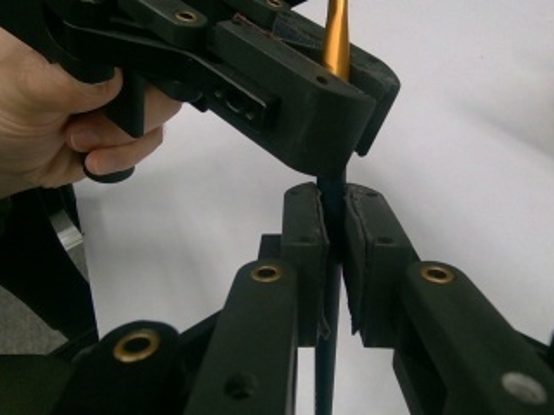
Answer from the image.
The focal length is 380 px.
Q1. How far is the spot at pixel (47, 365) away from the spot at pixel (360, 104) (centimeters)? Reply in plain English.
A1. Going straight from the spot at pixel (47, 365) to the spot at pixel (360, 104) covers 33.4 centimeters.

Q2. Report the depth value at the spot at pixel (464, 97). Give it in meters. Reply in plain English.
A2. From the viewpoint of this photo, the spot at pixel (464, 97) is 0.278 meters away.

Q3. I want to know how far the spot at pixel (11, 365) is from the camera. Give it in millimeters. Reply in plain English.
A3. The camera sees the spot at pixel (11, 365) at a depth of 303 millimeters.

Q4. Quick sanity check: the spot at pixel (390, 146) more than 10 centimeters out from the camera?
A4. Yes

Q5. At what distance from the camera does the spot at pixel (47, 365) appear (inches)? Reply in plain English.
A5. The z-distance from the camera to the spot at pixel (47, 365) is 12.0 inches.

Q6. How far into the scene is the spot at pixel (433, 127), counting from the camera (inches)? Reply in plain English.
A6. The spot at pixel (433, 127) appears at a camera distance of 10.5 inches.

